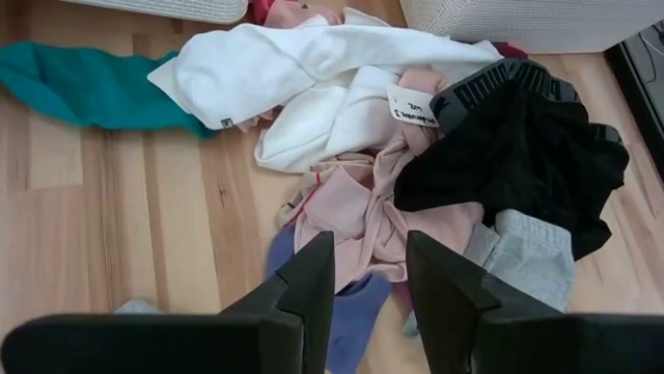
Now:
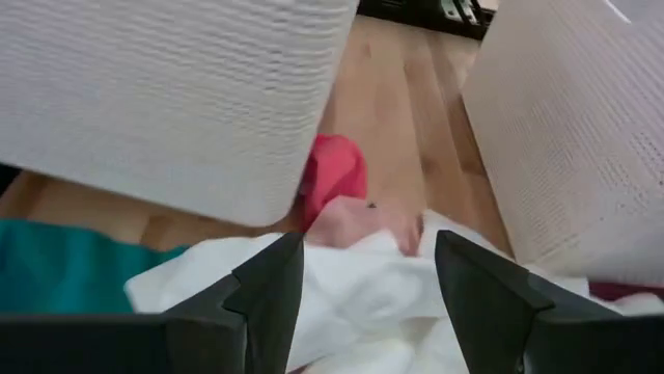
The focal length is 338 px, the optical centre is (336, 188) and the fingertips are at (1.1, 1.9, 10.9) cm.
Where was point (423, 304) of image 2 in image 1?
[348, 58]
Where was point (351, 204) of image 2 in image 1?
[290, 5]
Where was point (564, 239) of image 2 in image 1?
[438, 10]
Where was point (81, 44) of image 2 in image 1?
out of view
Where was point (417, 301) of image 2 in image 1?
[345, 56]
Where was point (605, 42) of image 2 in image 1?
out of view
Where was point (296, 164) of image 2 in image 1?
out of view
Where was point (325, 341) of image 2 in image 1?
[296, 84]
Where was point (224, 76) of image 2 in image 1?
out of view
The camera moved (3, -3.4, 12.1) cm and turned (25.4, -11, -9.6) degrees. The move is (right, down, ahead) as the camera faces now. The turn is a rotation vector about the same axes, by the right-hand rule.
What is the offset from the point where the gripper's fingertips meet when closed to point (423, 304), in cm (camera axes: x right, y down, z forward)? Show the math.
Same point in image 1: (348, 58)
Lens distortion: small
With the camera's turn undone = (348, 58) rotated by (-25.4, 11, 9.6) degrees = (421, 221)
Parallax in y = 221 - 304 = -83 px
Pixels from centre = 221 - 188 = 33 px
Depth = (focal length × move down - pixels from centre × move ahead) / parallax = (338 × (-3.4) - 33 × 12.1) / (-83) = (-1149.2 - 399.3) / (-83) = -1548.5 / (-83) = 18.7 cm
Right of the camera = (x - centre x) × depth / focal length = (423 - 336) × 18.7 / 338 = 4.8 cm
Down from the camera = (y - centre y) × depth / focal length = (304 - 188) × 18.7 / 338 = 6.4 cm
From the fingertips = (right, down, depth) - fingertips = (4.8, 6.4, 18.7) - (1.1, 1.9, 10.9) = (3.7, 4.5, 7.8) cm
Between the fingers? no
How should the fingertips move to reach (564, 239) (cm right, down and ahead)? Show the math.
Same point in image 1: (438, 10)
Lens distortion: small
With the camera's turn undone = (438, 10) rotated by (-25.4, 11, 9.6) degrees = (514, 190)
Parallax in x = 514 - 564 = -50 px
Pixels from centre = 514 - 336 = 178 px
Depth = (focal length × move right - pixels from centre × move ahead) / parallax = (338 × 3 - 178 × 12.1) / (-50) = (1014 - 2153.8) / (-50) = -1139.8 / (-50) = 22.8 cm
Right of the camera ≈ 15.6 cm
Down from the camera ≈ 3.5 cm
From the fingertips = (right, down, depth) - fingertips = (15.6, 3.5, 22.8) - (1.1, 1.9, 10.9) = (14.5, 1.6, 11.9) cm
Between the fingers? no
